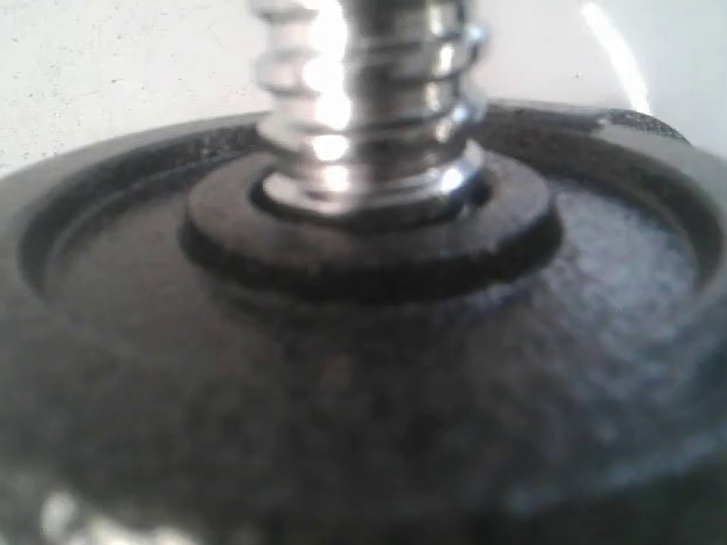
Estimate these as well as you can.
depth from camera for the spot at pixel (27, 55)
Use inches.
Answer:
7.1 inches
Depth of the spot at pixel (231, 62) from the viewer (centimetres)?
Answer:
19.7 centimetres
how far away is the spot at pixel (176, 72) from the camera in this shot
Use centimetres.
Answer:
19.3 centimetres
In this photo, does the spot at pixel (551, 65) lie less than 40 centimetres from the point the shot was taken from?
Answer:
Yes
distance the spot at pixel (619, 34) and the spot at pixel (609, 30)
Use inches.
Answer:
0.2 inches
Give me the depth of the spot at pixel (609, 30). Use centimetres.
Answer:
23.8 centimetres
